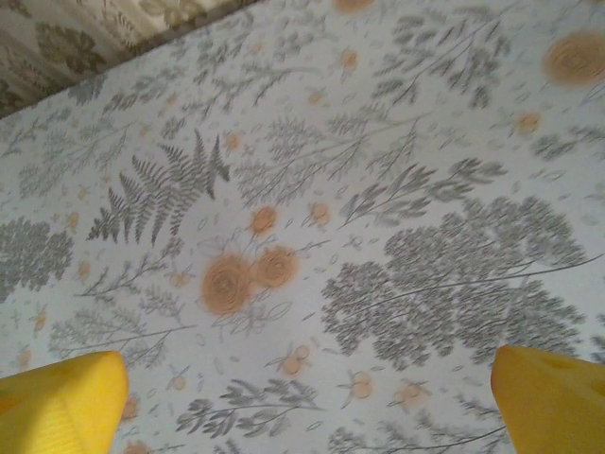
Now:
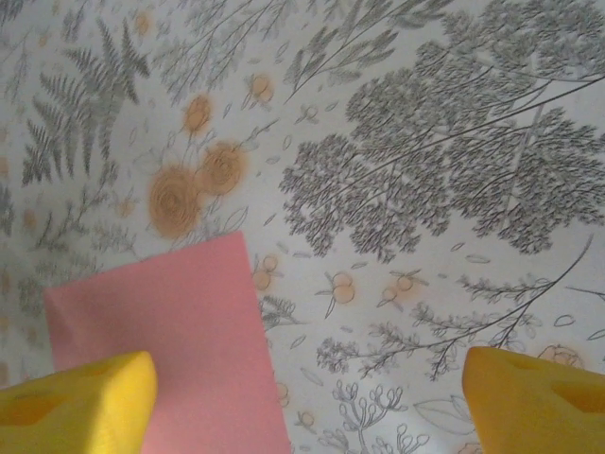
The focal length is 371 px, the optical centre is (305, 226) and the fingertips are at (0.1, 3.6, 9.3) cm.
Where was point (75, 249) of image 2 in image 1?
[122, 304]
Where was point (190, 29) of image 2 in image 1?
[271, 157]
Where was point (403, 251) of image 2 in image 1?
[414, 363]
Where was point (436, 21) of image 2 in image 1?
[458, 200]
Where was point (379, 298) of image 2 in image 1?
[390, 399]
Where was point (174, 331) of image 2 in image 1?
[199, 397]
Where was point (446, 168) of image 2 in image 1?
[455, 306]
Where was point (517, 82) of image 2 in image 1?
[511, 256]
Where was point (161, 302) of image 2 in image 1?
[193, 367]
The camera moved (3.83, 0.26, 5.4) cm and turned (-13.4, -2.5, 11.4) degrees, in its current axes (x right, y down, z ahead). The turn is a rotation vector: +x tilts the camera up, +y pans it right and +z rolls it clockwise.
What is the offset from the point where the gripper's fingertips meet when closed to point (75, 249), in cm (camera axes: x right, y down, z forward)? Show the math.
Same point in image 1: (122, 304)
Lens distortion: small
Without the rotation = (122, 304) rotated by (13.4, 2.5, -11.4) degrees = (157, 247)
Parallax in x = 157 − 75 = 82 px
Pixels from centre = 157 − 305 = -148 px
Depth = (focal length × move right − pixels from centre × move ahead) ÷ parallax = (371 × 3.83 − (-148) × 5.4) ÷ 82 = (1420.93 − (-799.2)) ÷ 82 = 2220.13 ÷ 82 = 27.1 cm
Right of the camera ≈ -17.0 cm
Down from the camera ≈ 1.7 cm
From the fingertips = (right, down, depth) − fingertips = (-17.0, 1.7, 27.1) − (0.1, 3.6, 9.3) = (-17.1, -1.9, 17.8) cm
Would the fingertips close on that exact spot? no
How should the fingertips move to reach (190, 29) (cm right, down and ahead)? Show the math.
Same point in image 1: (271, 157)
Lens distortion: small
Without the rotation = (271, 157) rotated by (13.4, 2.5, -11.4) degrees = (262, 70)
Parallax in x = 262 − 190 = 72 px
Pixels from centre = 262 − 305 = -43 px
Depth = (focal length × move right − pixels from centre × move ahead) ÷ parallax = (371 × 3.83 − (-43) × 5.4) ÷ 72 = (1420.93 − (-232.2)) ÷ 72 = 1653.13 ÷ 72 = 23.0 cm
Right of the camera ≈ -7.2 cm
Down from the camera ≈ -12.4 cm
From the fingertips = (right, down, depth) − fingertips = (-7.2, -12.4, 23.0) − (0.1, 3.6, 9.3) = (-7.3, -16.0, 13.7) cm
Would the fingertips close on that exact spot? no
